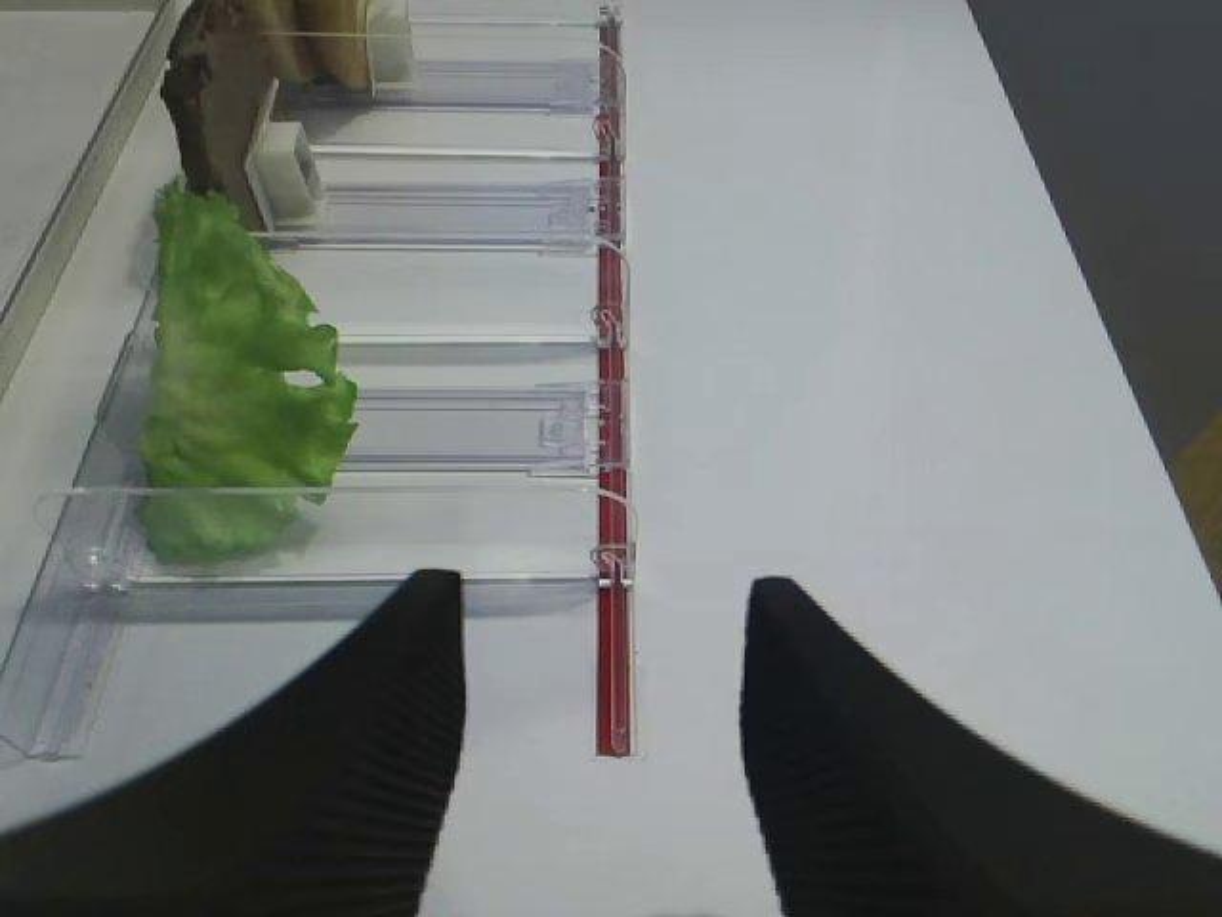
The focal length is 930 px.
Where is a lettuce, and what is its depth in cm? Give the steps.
Pixel: (231, 425)
Endpoints: (153, 371), (356, 386)
Size in the image = sqrt((356 - 153)^2 + (386 - 371)^2) = 204 px
True size ≈ 6.3 cm
Depth = focal length * true size / size in the image = 930 * 6.3 / 204 = 28.7 cm
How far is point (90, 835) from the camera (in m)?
0.060
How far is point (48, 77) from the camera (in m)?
0.464
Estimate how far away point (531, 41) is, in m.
0.500
